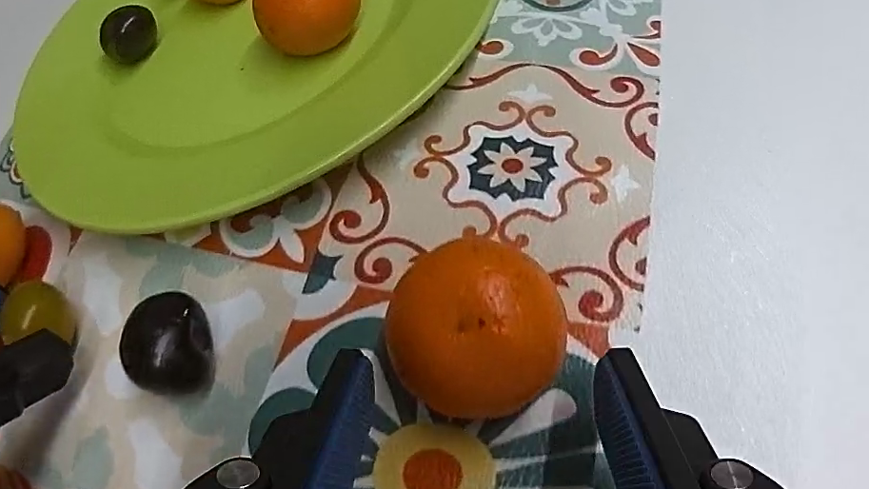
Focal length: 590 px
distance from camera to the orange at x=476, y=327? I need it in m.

~0.115 metres

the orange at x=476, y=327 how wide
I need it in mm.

~39 millimetres

